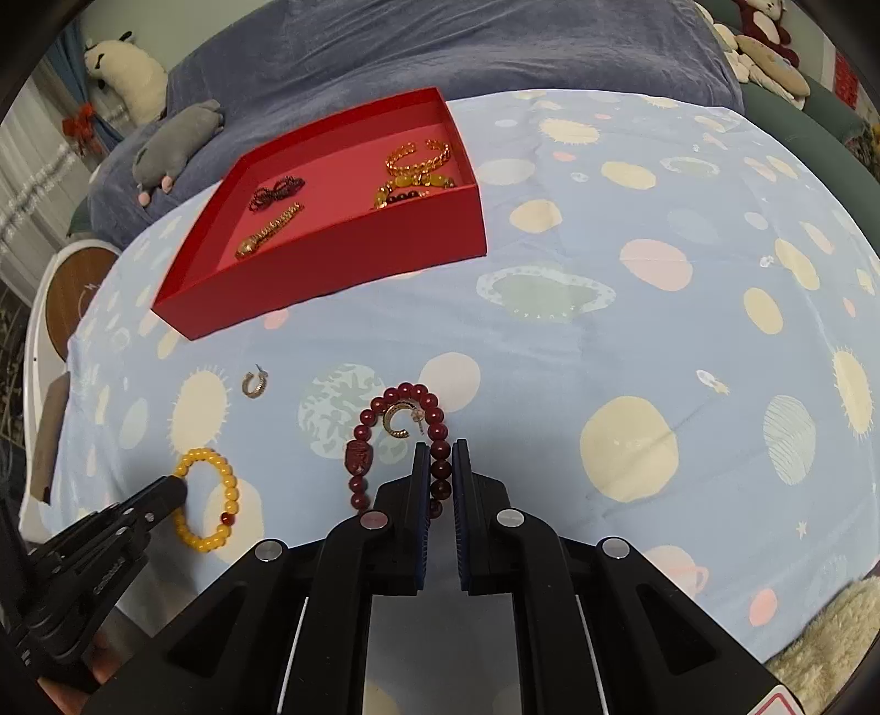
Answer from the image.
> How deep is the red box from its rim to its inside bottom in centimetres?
4.8 cm
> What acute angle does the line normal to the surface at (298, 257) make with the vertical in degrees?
88 deg
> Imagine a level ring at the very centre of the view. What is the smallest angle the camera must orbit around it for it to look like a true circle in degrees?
32 deg
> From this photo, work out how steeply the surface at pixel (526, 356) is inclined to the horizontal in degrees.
0 deg
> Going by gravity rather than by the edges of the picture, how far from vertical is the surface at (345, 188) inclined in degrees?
89 deg
